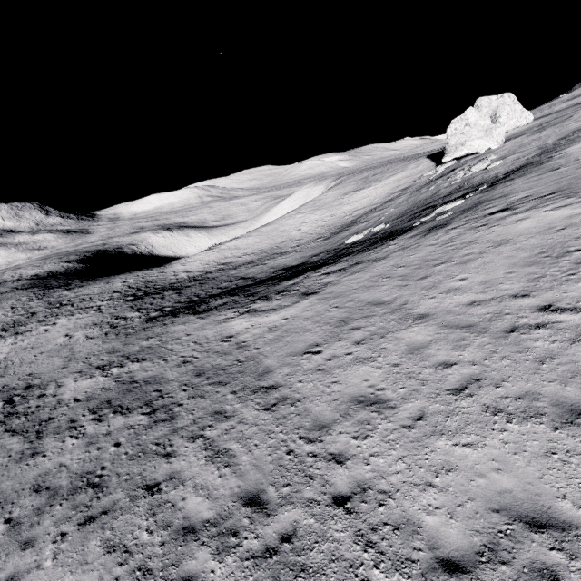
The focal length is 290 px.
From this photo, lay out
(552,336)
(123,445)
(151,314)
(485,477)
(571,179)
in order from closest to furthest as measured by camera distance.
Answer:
1. (485,477)
2. (552,336)
3. (123,445)
4. (571,179)
5. (151,314)

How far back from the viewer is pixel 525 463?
5.78 m

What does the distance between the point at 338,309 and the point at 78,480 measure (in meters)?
12.1

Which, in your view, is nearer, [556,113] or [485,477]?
[485,477]

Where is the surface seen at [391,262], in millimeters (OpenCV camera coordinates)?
(5918, -1619, 16984)

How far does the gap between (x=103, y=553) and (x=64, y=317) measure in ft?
123

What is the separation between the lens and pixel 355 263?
20.2 metres

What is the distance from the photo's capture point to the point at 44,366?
22.5m

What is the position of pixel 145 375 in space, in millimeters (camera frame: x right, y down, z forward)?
(-7991, 4684, 16031)

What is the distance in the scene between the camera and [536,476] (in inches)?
218

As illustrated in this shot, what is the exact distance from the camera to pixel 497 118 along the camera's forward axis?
1742 inches

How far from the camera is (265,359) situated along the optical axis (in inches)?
519

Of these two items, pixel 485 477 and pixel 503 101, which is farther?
pixel 503 101

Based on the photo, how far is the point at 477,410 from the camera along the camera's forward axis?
7.10 metres

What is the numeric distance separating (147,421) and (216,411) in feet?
10.9

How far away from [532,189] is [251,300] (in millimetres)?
19561

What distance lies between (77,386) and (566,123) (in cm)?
5192

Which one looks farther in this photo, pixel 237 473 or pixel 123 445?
pixel 123 445

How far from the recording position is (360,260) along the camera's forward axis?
20.2m

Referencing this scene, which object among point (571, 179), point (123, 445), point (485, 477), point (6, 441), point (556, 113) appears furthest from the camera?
point (556, 113)

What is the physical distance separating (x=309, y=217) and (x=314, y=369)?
47481 mm

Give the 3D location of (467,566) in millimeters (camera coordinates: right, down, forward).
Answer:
(2959, 4609, 4844)

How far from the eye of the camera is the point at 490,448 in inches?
246
